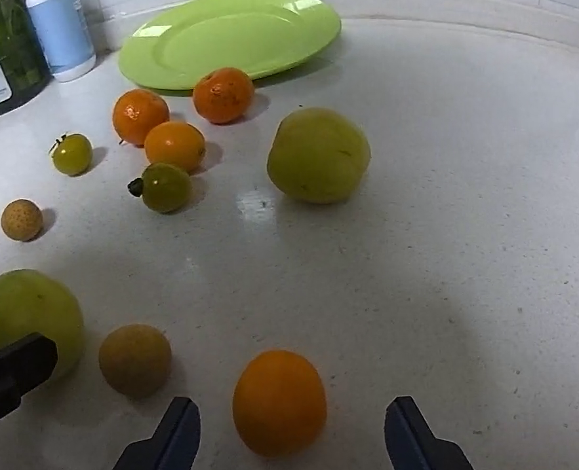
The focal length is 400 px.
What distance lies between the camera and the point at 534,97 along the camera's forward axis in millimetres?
306

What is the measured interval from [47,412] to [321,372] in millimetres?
120

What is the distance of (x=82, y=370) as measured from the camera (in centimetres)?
15.3

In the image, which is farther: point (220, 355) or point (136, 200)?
point (136, 200)

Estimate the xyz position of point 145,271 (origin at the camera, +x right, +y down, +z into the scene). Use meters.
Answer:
(-0.071, 0.017, 0.190)

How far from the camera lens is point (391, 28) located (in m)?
0.43

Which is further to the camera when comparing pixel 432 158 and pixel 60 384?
pixel 432 158

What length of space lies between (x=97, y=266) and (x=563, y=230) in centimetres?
25.6

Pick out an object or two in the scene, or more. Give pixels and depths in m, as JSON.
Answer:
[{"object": "small brown fruit", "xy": [134, 358], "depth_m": 0.134}, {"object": "orange", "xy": [280, 402], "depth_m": 0.113}]

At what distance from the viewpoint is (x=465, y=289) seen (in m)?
0.17

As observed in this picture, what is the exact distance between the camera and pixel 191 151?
22.5cm

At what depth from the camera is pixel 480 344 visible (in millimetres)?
149

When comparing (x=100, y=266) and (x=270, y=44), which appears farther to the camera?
(x=270, y=44)

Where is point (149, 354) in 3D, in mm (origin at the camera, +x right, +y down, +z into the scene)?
(-51, 42, 136)

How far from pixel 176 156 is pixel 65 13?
1.010ft

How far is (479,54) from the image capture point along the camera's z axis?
0.37 metres

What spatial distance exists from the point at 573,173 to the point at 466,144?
8.1 cm

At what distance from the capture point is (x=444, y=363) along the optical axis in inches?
5.71
